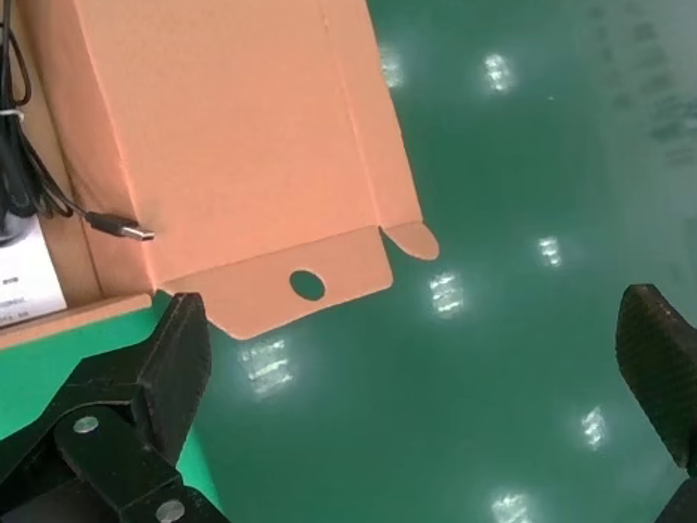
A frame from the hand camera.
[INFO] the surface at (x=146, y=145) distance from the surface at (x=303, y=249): 4 inches
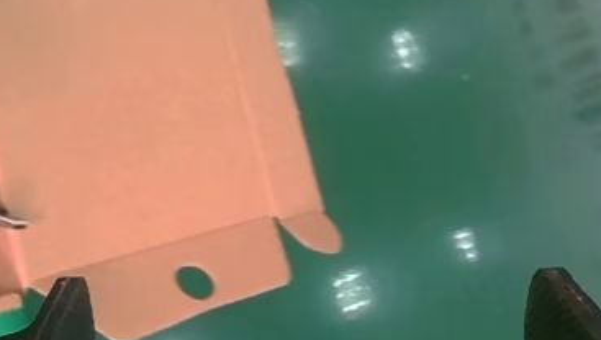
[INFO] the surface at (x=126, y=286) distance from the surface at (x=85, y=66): 4 inches
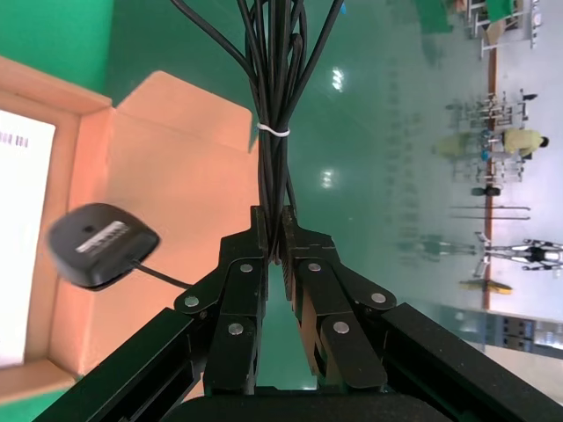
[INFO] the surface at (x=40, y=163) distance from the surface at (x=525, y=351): 168 inches
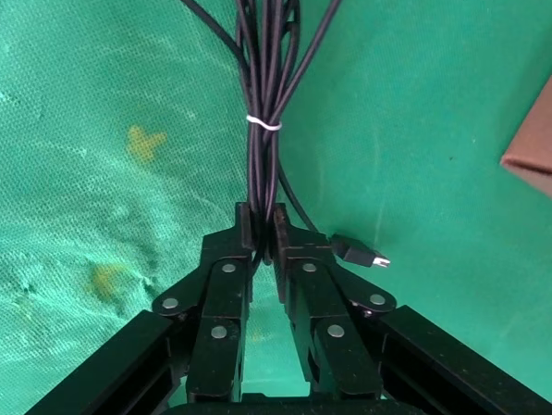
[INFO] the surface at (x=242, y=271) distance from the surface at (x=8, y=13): 4 inches
